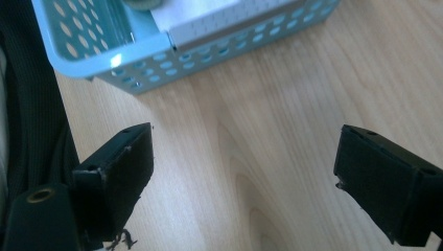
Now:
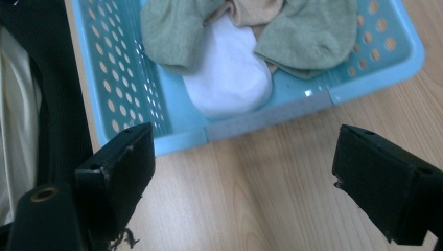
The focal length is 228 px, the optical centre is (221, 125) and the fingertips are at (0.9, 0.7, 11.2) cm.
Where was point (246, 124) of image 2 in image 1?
[213, 23]
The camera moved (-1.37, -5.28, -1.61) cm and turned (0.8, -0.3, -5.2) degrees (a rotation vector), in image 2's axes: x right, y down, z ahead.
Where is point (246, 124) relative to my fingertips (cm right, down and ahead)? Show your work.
In image 1: (213, 23)
Lens distortion: small
With the camera's turn undone = (213, 23) rotated by (-0.8, 0.3, 5.2) degrees = (223, 27)
Disparity in y = 27 - 124 = -97 px
Pixels from centre = 27 - 125 = -98 px
Depth = (focal length × move down - pixels from centre × move ahead) / disparity = (228 × (-5.28) - (-98) × (-1.61)) / (-97) = (-1203.84 - 157.78) / (-97) = -1361.62 / (-97) = 14.0 cm
Right of the camera = (x - centre x) × depth / focal length = (246 - 221) × 14.0 / 228 = 1.5 cm
Down from the camera = (y - centre y) × depth / focal length = (124 - 125) × 14.0 / 228 = -0.1 cm
From the fingertips = (right, down, depth) - fingertips = (1.5, -0.1, 14.0) - (0.9, 0.7, 11.2) = (0.6, -0.8, 2.8) cm
Is that point where the fingertips would close? no
